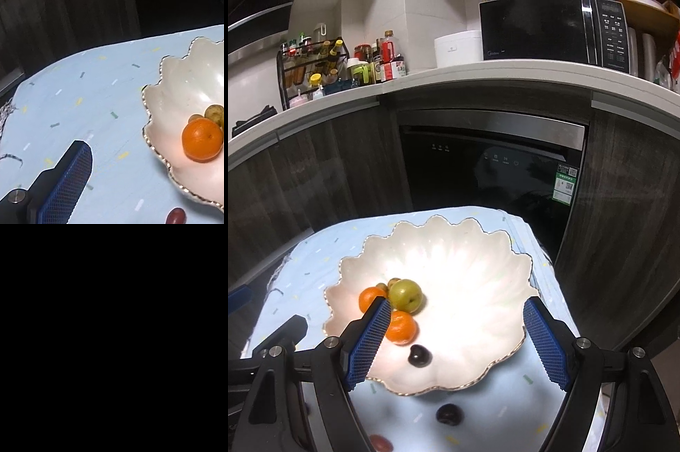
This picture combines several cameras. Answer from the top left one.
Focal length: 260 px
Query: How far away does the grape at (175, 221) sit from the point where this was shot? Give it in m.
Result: 0.229 m
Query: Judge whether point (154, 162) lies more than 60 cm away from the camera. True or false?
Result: False
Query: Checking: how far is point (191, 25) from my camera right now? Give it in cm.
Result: 64.4 cm
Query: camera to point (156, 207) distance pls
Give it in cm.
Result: 25.6 cm
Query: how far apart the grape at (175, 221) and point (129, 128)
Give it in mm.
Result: 143 mm
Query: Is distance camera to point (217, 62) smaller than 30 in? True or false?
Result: True
